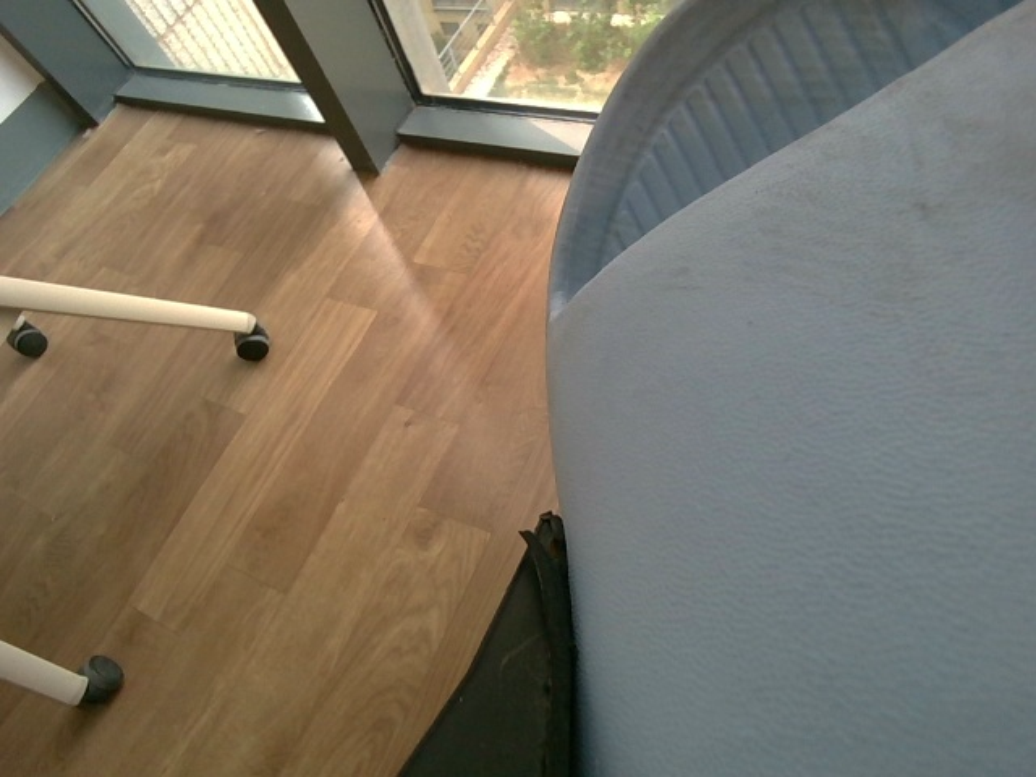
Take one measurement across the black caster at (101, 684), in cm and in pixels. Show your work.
Real size ~ 5.4 cm
Endpoints: (101, 656), (101, 703)
Size in the image = 703 - 656 = 47 px
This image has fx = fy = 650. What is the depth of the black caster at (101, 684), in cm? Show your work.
Depth = focal length * real size / size in the image = 650 * 5.4 / 47 = 74.7 cm
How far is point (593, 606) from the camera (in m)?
0.07
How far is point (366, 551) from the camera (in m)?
0.78
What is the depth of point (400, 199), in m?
1.12
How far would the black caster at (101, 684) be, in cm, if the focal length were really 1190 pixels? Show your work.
Depth = focal length * real size / size in the image = 1190 * 5.4 / 47 = 136.7 cm
